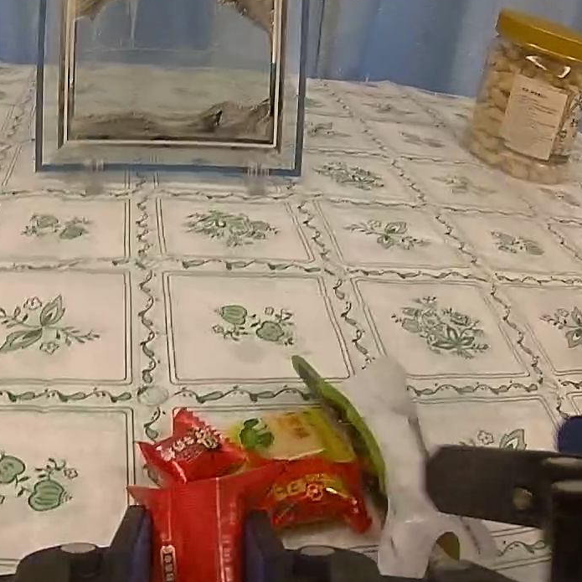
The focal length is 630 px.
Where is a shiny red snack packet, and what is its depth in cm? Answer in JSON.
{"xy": [316, 489], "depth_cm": 21.0}
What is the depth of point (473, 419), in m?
0.266
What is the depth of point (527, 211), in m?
0.426
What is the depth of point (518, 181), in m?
0.474
